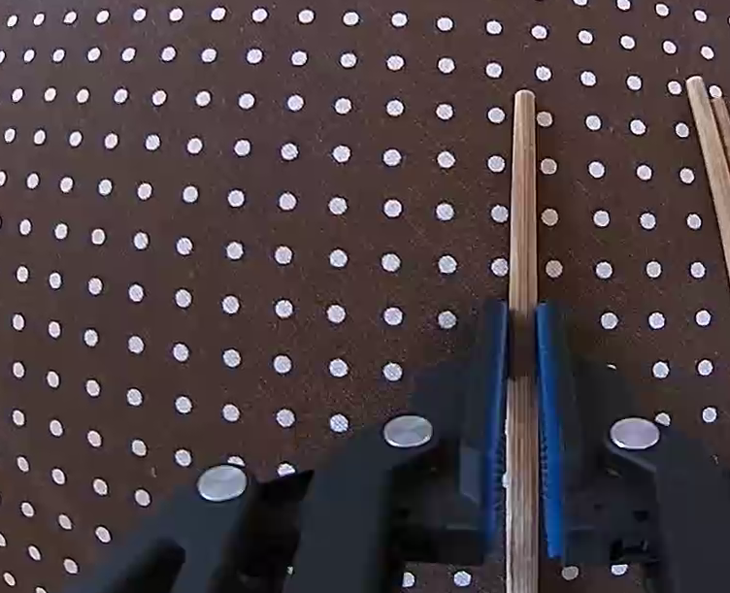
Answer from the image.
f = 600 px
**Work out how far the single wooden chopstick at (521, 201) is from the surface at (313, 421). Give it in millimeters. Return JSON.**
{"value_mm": 64}

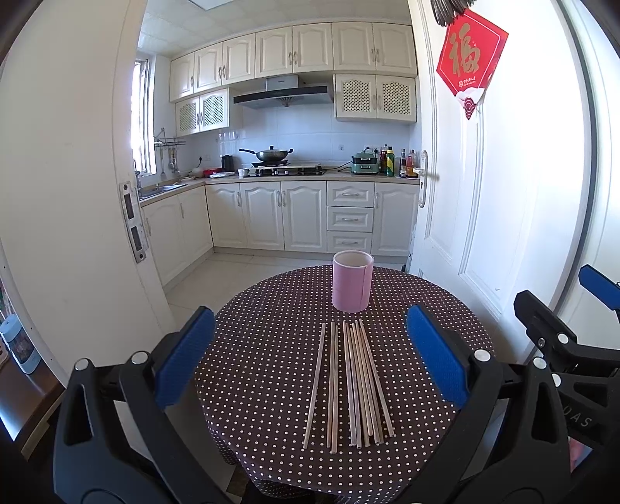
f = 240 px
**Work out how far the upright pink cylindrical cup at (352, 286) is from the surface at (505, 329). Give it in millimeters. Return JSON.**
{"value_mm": 400}

